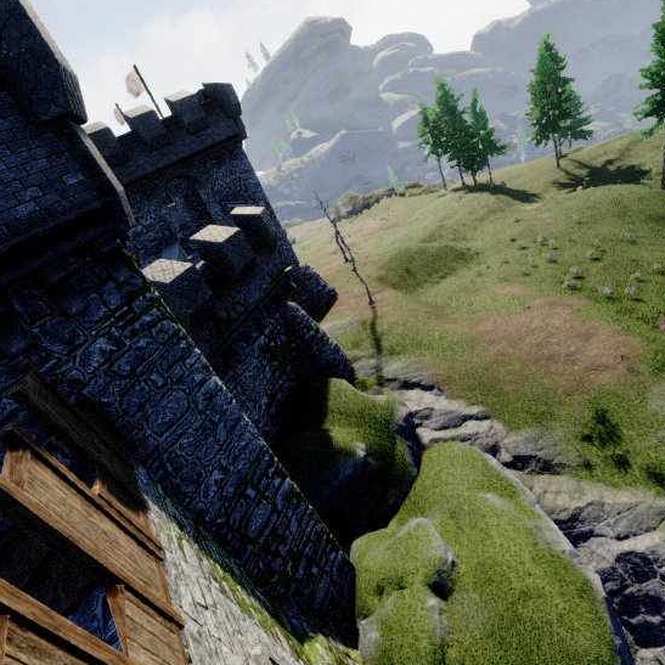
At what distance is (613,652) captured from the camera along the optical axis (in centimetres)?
778

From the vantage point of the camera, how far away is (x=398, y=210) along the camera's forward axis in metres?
55.5

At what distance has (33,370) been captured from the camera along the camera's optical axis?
17.2 ft

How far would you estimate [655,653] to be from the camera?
33.0ft

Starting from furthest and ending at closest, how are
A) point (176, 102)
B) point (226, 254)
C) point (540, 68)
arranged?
point (540, 68) > point (176, 102) > point (226, 254)

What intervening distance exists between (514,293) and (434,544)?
16.6 metres

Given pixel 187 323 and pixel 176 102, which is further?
pixel 176 102

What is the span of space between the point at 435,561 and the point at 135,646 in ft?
32.3

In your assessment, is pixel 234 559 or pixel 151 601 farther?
pixel 234 559

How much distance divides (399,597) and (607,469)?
331 inches

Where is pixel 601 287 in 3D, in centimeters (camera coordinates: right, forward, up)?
(1510, 2112, 254)

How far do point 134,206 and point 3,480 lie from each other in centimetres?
2330

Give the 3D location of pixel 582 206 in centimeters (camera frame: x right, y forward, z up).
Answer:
(2109, 3156, 1064)

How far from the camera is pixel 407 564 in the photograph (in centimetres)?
1138

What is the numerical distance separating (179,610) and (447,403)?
1545cm

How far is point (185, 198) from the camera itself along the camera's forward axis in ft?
104

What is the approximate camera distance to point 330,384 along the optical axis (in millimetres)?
19033

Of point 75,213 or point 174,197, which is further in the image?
point 174,197

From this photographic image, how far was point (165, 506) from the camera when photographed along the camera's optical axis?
21.7 feet

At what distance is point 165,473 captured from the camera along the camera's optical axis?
765 centimetres

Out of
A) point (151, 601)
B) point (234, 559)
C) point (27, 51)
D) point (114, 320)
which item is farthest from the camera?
point (234, 559)

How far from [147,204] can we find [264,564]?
68.9 ft

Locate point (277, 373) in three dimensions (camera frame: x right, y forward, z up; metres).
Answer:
(-2.56, 18.69, -1.95)
